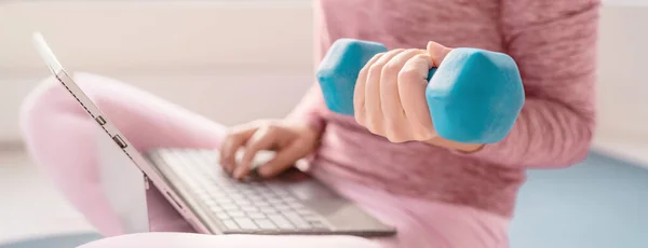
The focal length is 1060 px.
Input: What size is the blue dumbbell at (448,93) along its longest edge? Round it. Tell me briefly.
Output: Best guess, 15 cm.
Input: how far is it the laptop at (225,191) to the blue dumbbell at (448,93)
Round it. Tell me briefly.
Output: I'd say 41 cm.
